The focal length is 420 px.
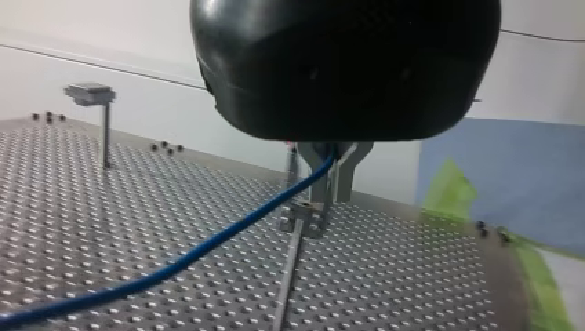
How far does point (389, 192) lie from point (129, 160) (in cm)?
67.6

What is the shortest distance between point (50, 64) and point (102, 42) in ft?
0.736

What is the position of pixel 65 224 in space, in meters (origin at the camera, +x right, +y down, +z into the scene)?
(-0.236, 0.046, 0.429)

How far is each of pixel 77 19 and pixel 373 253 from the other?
57.13 inches

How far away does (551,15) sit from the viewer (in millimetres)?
1016

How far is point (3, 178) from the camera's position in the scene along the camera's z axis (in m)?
0.503

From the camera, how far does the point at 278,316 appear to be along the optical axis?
286 mm

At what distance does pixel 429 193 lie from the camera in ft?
2.100

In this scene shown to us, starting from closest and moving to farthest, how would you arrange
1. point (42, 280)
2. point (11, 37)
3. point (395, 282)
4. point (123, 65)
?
point (42, 280), point (395, 282), point (123, 65), point (11, 37)

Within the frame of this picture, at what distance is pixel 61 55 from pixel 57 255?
3.705 ft

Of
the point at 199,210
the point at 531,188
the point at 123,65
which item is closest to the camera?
the point at 199,210

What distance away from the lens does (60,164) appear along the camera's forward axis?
1.863ft

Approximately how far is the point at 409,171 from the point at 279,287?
74.9 cm

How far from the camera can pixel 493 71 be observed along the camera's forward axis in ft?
3.561

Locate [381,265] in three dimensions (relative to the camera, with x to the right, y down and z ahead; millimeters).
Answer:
(92, 95, 460)

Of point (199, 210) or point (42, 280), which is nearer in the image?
point (42, 280)

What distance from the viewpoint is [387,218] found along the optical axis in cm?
58.5

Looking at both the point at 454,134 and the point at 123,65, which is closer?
the point at 454,134

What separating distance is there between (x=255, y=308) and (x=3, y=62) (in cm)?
144.0

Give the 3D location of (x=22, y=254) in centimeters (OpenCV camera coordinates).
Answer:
(-24.2, 6.7, 37.0)

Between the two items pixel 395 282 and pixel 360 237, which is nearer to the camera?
pixel 395 282

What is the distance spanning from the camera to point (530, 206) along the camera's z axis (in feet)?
2.451

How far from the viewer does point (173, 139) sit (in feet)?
4.067
